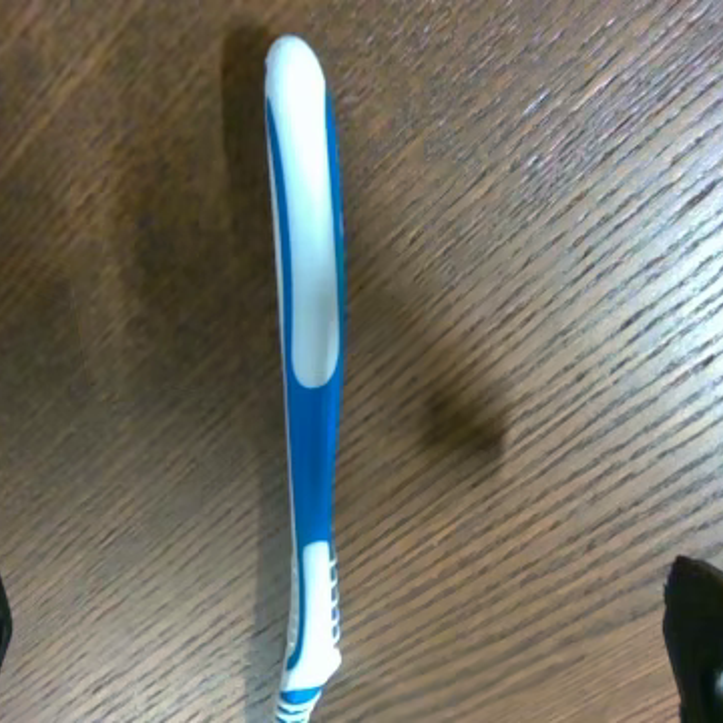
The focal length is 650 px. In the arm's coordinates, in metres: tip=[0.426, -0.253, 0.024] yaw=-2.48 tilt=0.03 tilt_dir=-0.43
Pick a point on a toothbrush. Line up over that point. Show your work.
Toothbrush: at (298, 123)
Where the gripper would land: (322, 511)
Error right in the image ≈ -0.004 m
Error up in the image ≈ 0.064 m
Image right, in the arm's axes = (cos(yaw), sin(yaw)) = (cos(-2.48), sin(-2.48)) = (-0.789, -0.614)
Image up, in the arm's axes = (-sin(yaw), cos(yaw)) = (0.614, -0.789)
Move = error right * image right + error up * image up = -0.004 * (-0.789, -0.614) + 0.064 * (0.614, -0.789) = (0.042, -0.048) m
New position = tip + move = (0.426, -0.253) + (0.042, -0.048) = (0.468, -0.301) m
Length of the move = sqrt(0.042^2 + (-0.048)^2) = 0.064 m
Already lined up (within 0.02 m)? 0.064 >= 0.02, so no
